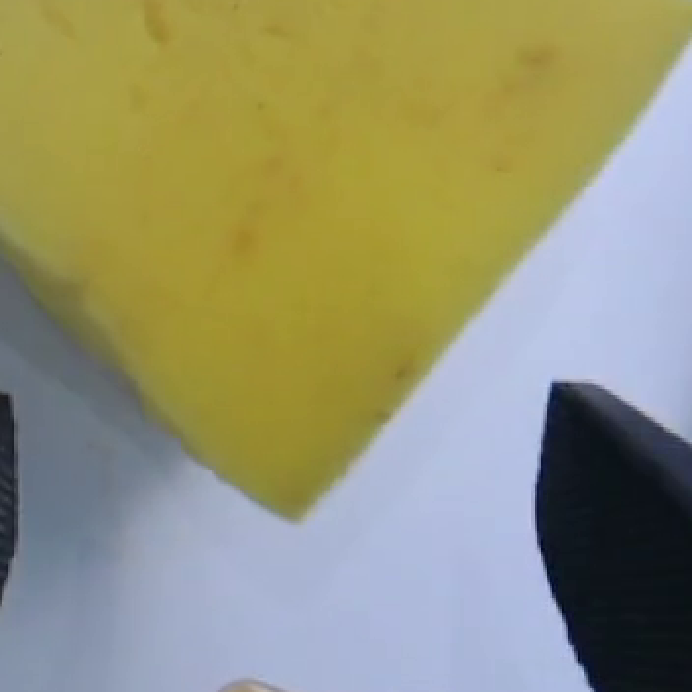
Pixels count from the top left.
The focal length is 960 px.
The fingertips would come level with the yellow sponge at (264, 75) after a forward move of 0.04 meters.
